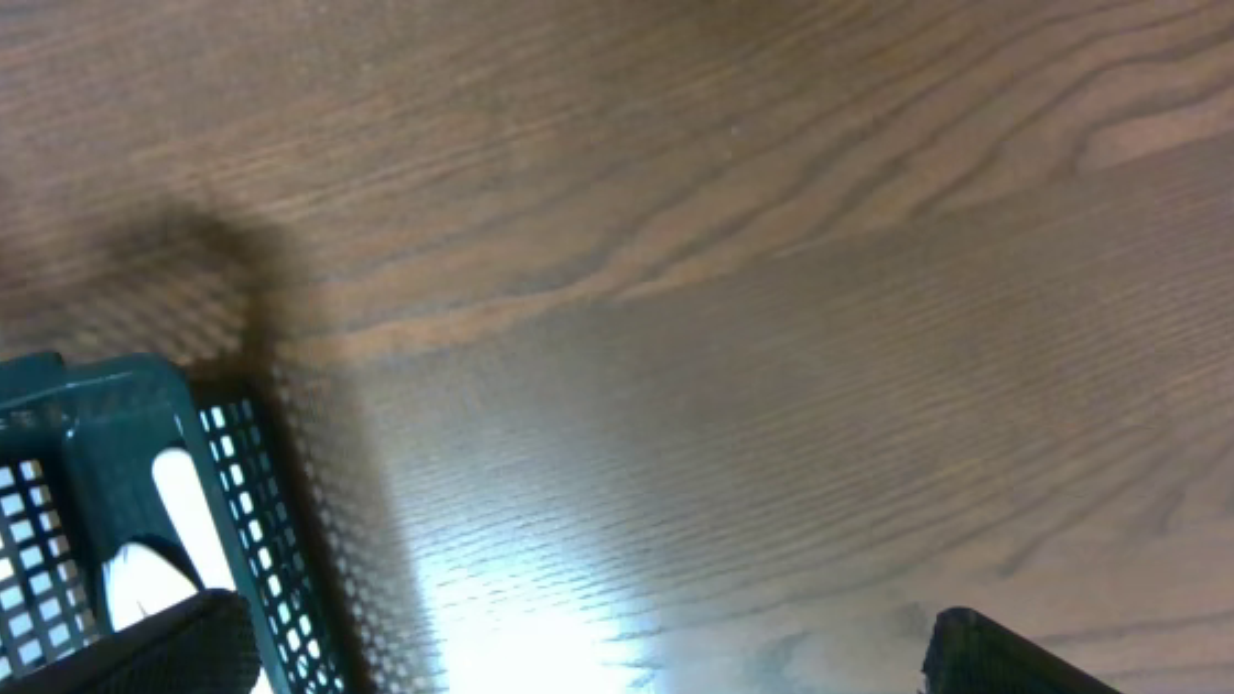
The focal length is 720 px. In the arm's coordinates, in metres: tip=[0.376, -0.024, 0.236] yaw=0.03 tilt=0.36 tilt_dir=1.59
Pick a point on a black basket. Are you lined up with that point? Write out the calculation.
Black basket: at (29, 441)
Going straight down, the gripper lands at: (585, 430)
Offset right in the image ≈ -0.250 m
Offset up in the image ≈ -0.002 m
Image right, in the arm's axes = (cos(yaw), sin(yaw)) = (cos(0.03), sin(0.03)) = (1.000, 0.030)
Image up, in the arm's axes = (-sin(yaw), cos(yaw)) = (-0.030, 1.000)
Move = offset right * image right + offset up * image up = -0.250 * (1.000, 0.030) + (-0.002) * (-0.030, 1.000) = (-0.250, -0.009) m
New position = tip + move = (0.376, -0.024) + (-0.250, -0.009) = (0.126, -0.033) m
Length of the move = sqrt((-0.250)^2 + (-0.009)^2) = 0.250 m
Lined up (within 0.02 m)? 0.250 >= 0.02, so no
